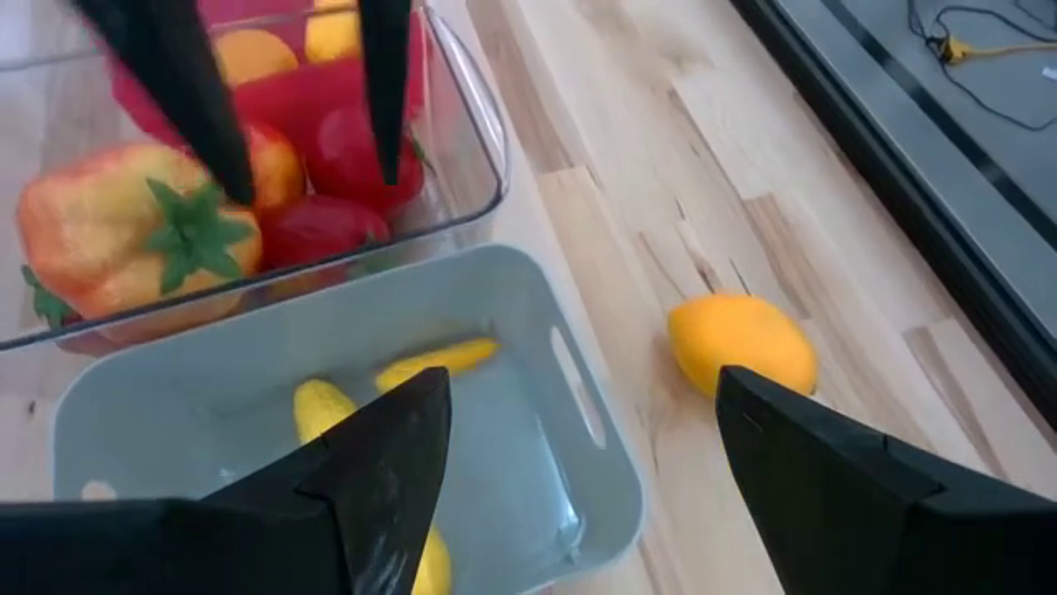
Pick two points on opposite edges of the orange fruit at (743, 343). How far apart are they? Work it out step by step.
Actual span ≈ 6.6 cm
Endpoints: (670, 349), (809, 339)
Apparent span = sqrt((809 - 670)^2 + (349 - 339)^2) = 139 px
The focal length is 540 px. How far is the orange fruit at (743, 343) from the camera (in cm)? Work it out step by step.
Distance from the camera = focal length * actual span / apparent span = 540 * 6.6 / 139 = 25.6 cm
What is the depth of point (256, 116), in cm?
30.9
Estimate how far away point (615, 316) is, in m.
0.315
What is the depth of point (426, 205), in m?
0.332
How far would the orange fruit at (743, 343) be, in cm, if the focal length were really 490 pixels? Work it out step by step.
Distance from the camera = focal length * actual span / apparent span = 490 * 6.6 / 139 = 23.3 cm
